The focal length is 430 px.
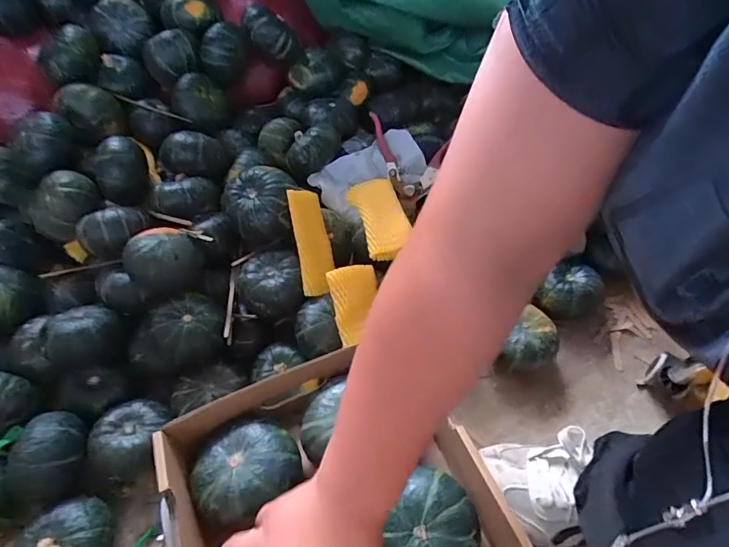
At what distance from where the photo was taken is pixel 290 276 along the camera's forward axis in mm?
574

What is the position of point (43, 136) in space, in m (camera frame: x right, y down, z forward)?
(-0.457, -0.195, 0.617)

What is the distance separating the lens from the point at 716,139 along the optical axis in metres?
0.149

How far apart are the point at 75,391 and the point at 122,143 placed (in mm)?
334

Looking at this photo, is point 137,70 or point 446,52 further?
point 446,52

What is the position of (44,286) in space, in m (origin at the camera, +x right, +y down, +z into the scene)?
(-0.463, 0.019, 0.628)

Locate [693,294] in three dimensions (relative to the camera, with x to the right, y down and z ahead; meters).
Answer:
(0.139, 0.009, 0.183)

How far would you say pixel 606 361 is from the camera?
2.021 ft

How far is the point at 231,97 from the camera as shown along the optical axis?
795 mm

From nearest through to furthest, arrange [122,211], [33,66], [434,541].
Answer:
[434,541], [122,211], [33,66]

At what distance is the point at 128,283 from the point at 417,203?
1.383 feet

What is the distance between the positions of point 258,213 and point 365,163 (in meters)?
0.199

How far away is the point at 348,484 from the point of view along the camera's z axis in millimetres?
284

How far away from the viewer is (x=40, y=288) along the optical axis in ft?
2.047

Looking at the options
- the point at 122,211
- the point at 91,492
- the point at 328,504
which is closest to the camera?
the point at 328,504

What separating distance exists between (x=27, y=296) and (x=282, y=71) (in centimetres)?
54.5

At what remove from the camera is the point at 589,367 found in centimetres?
61.4

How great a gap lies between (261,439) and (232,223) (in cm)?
32.7

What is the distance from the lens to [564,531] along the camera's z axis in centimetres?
45.2

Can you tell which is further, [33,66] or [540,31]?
[33,66]

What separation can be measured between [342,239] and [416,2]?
485 mm

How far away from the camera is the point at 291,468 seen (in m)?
0.393

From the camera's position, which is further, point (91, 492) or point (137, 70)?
point (137, 70)
